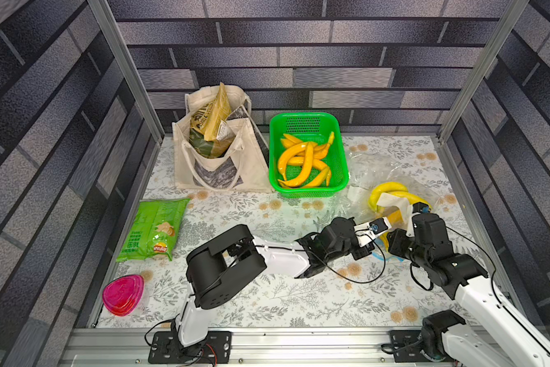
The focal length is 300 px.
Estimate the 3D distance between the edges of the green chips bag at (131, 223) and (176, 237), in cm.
14.5
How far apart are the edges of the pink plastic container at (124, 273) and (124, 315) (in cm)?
9.9
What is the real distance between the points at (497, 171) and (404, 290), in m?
0.491
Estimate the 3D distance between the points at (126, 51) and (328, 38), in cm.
66.4
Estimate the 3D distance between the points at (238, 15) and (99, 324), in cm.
95.6
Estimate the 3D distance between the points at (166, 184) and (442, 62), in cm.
106.7
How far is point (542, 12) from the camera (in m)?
0.791
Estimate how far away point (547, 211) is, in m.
0.770
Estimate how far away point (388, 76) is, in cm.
106.9
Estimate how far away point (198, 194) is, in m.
1.052
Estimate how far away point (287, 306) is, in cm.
82.0
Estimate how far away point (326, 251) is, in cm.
67.7
